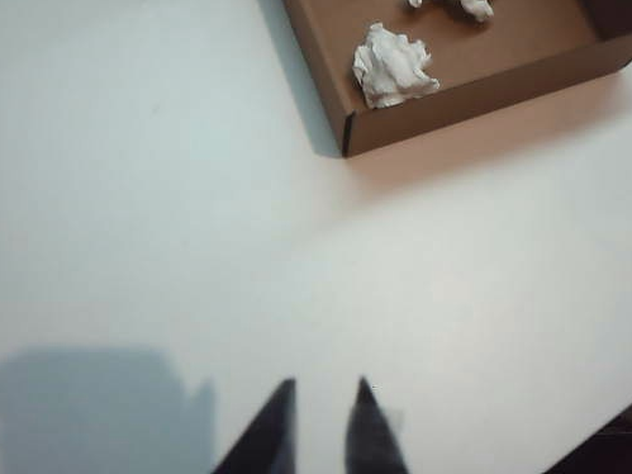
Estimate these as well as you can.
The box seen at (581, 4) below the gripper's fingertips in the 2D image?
no

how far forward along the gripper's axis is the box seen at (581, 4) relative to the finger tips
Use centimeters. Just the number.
34.3

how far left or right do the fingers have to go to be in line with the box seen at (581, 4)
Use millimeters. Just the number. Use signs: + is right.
+144

